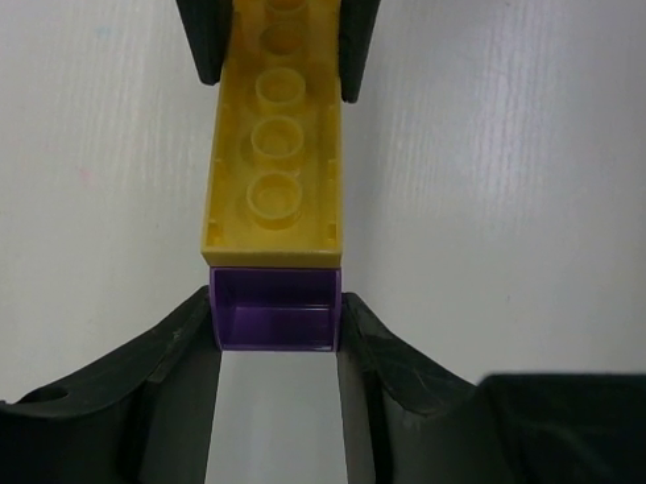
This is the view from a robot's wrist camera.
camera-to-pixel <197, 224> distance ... 9.9 inches.
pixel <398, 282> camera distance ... 10.2 inches.
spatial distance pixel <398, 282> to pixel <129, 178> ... 5.6 inches.
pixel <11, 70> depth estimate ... 9.6 inches.
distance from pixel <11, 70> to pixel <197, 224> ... 4.7 inches.
